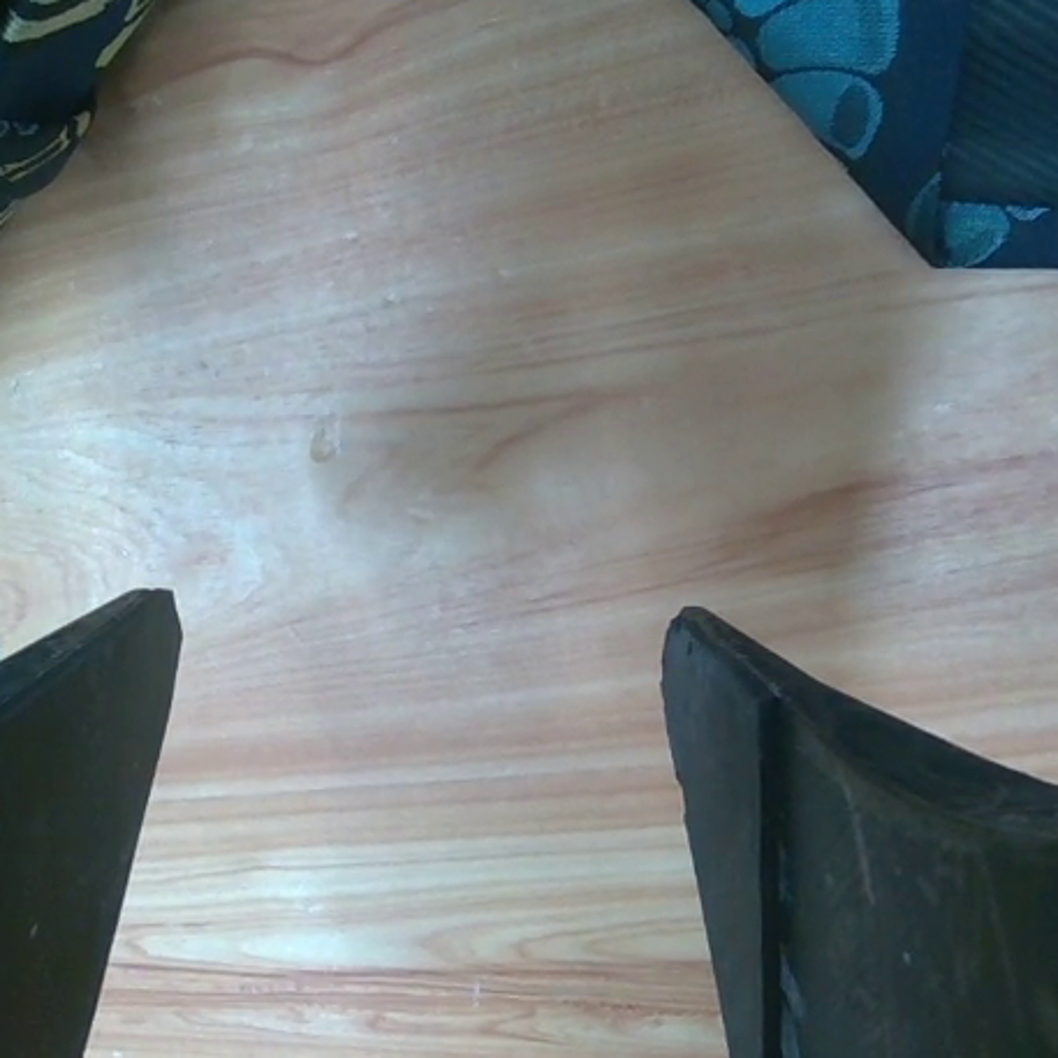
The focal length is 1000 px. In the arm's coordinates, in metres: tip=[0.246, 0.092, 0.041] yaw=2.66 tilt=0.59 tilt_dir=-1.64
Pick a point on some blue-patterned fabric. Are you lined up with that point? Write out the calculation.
Blue-patterned fabric: pixel (876, 28)
Spot straight below the gripper: (463, 546)
Error right in the image ≈ 0.057 m
Error up in the image ≈ 0.079 m
Image right, in the arm's axes = (cos(yaw), sin(yaw)) = (cos(2.66), sin(2.66)) = (-0.886, 0.463)
Image up, in the arm's axes = (-sin(yaw), cos(yaw)) = (-0.463, -0.886)
Move = error right × image right + error up × image up = 0.057 × (-0.886, 0.463) + 0.079 × (-0.463, -0.886) = (-0.087, -0.044) m
Goal = tip + move = (0.246, 0.092) + (-0.087, -0.044) = (0.159, 0.048) m
Distance to move = √((-0.087)² + (-0.044)²) = 0.097 m
Lined up (within 0.02 m)? 0.097 ≥ 0.02, so no
